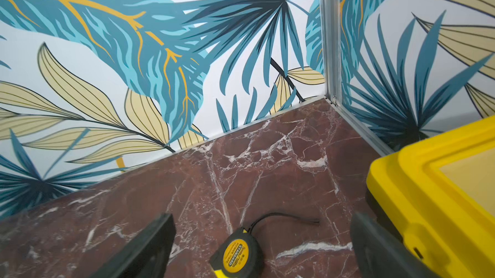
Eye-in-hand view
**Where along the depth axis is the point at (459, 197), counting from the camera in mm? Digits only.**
138

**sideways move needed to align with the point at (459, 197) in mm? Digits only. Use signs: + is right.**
147

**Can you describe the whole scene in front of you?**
A reddish-brown marbled surface with pale veins meets two walls covered in a blue, cream and yellow leaf print. A small black and yellow object with a thin dark strip extending from it lies near the bottom centre, and part of a bright yellow object is on the right. Dark, blurry gripper fingers show at the bottom edge.

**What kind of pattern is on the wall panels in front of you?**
Tropical leaves

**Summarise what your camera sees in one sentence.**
A small black and yellow object lies on a marbled brown surface in a corner between leaf-patterned walls, with a large yellow object to the right and the gripper's fingers at the bottom.

